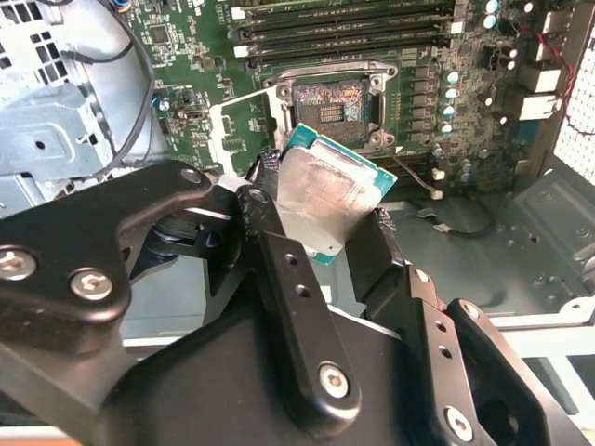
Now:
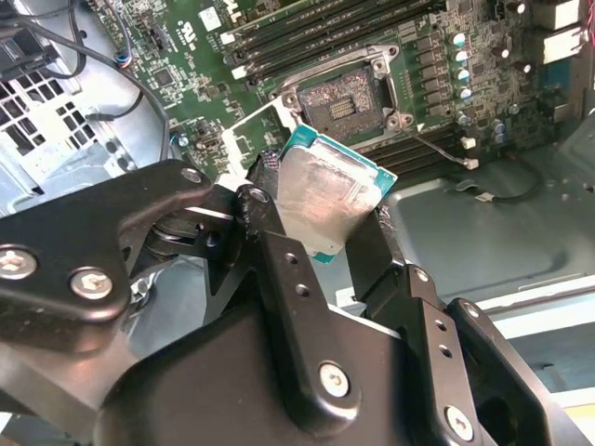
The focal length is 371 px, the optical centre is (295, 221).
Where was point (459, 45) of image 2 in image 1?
[451, 83]
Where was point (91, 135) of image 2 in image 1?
[63, 73]
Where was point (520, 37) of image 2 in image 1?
[503, 91]
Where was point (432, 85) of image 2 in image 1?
[419, 113]
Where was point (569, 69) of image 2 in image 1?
[537, 130]
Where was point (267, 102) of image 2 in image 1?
[260, 89]
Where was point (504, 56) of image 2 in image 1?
[487, 103]
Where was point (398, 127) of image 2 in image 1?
[379, 145]
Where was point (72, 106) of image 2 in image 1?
[48, 36]
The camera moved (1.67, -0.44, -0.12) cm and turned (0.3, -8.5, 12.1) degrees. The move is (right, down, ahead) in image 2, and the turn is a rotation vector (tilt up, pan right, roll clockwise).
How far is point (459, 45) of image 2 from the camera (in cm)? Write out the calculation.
Same point in image 1: (451, 83)
Lens distortion: small
Without the rotation = (451, 83) rotated by (-0.3, 8.5, -12.1) degrees = (484, 38)
Shift in x = 484 − 459 = 25 px
Pixels from centre = 484 − 295 = 189 px
Depth = (focal length × move right − pixels from centre × move ahead) ÷ shift = (371 × 1.67 − 189 × (-0.12)) ÷ 25 = (619.57 − (-22.68)) ÷ 25 = 642.25 ÷ 25 = 25.7 cm
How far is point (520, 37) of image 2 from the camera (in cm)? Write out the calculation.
Same point in image 1: (503, 91)
Lens distortion: small
Without the rotation = (503, 91) rotated by (-0.3, 8.5, -12.1) degrees = (545, 30)
Shift in x = 545 − 520 = 25 px
Pixels from centre = 545 − 295 = 250 px
Depth = (focal length × move right − pixels from centre × move ahead) ÷ shift = (371 × 1.67 − 250 × (-0.12)) ÷ 25 = (619.57 − (-30)) ÷ 25 = 649.57 ÷ 25 = 26.0 cm
